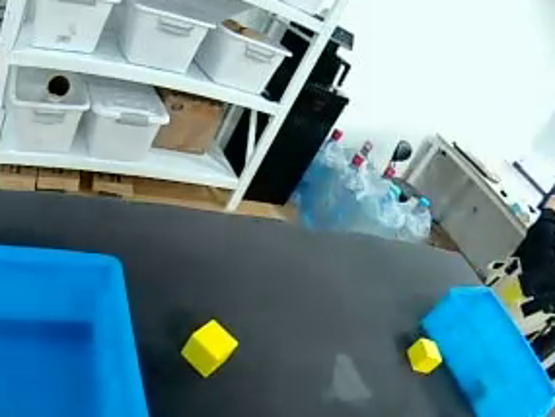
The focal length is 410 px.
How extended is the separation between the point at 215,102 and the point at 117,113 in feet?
1.528

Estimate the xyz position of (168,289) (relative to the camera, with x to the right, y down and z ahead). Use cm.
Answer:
(-10.4, 7.6, 37.6)

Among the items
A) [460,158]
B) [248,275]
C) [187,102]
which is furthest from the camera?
[460,158]

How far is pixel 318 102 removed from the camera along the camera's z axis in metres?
1.882

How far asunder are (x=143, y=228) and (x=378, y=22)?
2247 mm

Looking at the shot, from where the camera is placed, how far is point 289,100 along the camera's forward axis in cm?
171.4

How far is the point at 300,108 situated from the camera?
186.3 cm

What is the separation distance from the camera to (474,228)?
2.976 m

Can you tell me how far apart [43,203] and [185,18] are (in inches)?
45.50

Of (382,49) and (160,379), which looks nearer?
(160,379)

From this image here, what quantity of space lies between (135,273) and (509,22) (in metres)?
3.184

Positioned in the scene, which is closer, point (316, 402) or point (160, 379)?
point (160, 379)

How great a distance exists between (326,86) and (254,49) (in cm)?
50.8

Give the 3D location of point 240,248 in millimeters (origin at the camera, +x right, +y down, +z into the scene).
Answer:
(-44, 47, 484)

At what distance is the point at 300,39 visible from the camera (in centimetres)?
179.9

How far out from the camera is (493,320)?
611mm

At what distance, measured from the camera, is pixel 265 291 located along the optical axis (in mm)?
446

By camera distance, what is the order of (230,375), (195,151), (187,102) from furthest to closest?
(195,151)
(187,102)
(230,375)

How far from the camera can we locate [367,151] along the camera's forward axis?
2.458 meters

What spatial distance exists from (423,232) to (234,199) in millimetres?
973

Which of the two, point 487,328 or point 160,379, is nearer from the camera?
point 160,379

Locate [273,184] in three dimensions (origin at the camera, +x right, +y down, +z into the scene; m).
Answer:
(-0.018, -0.125, 2.095)

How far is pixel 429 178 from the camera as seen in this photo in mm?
3221
